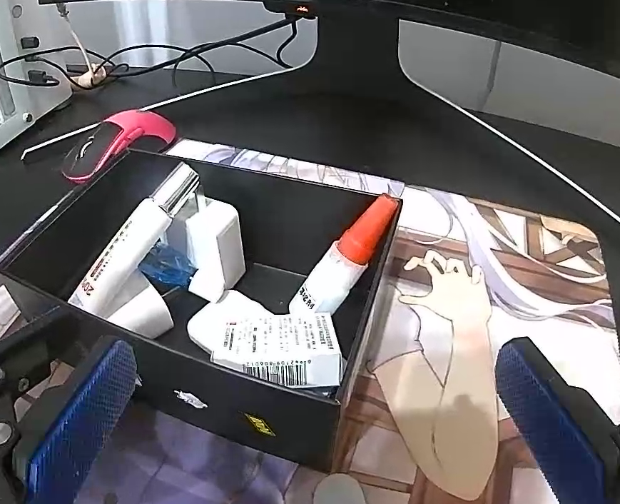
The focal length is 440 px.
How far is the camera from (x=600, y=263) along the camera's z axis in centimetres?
28.0

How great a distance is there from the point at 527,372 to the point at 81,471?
0.104 metres

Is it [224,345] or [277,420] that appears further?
[224,345]

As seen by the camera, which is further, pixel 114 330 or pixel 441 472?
pixel 441 472

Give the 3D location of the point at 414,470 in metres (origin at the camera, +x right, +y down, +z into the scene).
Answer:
(0.048, 0.104, 0.185)

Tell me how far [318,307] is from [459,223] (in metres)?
0.147

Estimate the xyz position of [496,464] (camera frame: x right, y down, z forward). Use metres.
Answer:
(0.090, 0.106, 0.183)

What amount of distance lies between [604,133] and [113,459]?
58.3cm

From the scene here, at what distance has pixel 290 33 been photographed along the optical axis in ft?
1.575

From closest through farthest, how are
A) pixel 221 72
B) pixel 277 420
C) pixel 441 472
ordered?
pixel 277 420 → pixel 441 472 → pixel 221 72

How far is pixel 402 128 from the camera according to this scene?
41.8 centimetres

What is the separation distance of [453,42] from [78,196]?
40.7 centimetres

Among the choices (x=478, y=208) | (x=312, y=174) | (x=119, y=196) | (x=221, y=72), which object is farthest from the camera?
(x=221, y=72)

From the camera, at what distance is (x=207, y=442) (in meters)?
0.195

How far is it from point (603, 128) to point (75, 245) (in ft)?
1.834

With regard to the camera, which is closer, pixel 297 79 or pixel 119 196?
pixel 119 196

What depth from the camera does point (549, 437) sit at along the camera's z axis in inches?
3.11

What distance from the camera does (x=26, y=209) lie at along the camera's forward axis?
327mm

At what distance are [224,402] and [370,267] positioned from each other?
11.7 cm

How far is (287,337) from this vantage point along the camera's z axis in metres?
0.196

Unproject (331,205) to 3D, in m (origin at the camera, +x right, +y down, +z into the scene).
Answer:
(0.011, -0.024, 0.228)

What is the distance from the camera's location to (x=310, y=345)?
191 mm

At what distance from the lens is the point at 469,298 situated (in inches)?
10.34
